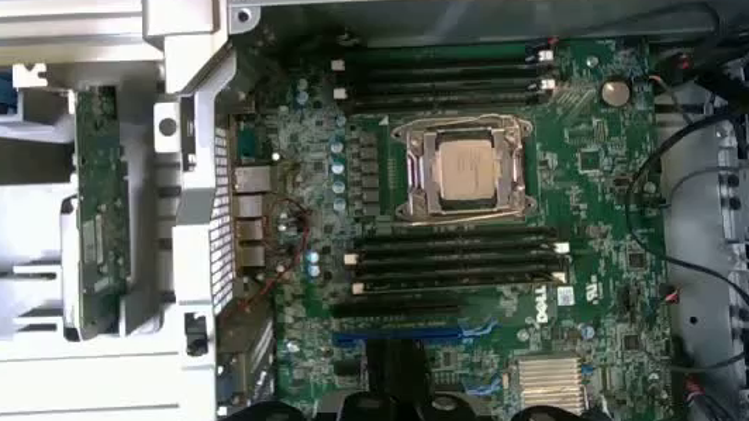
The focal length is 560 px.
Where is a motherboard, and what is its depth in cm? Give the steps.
Location: (444, 207)
Edges: (261, 256), (636, 245)
Apparent size = sqrt((636 - 261)^2 + (256 - 245)^2) = 375 px
Physical size ≈ 27.1 cm
Depth = focal length * physical size / apparent size = 560 * 27.1 / 375 = 40.5 cm
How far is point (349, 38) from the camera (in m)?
0.38
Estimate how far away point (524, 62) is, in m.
0.40
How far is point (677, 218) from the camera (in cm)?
41.2
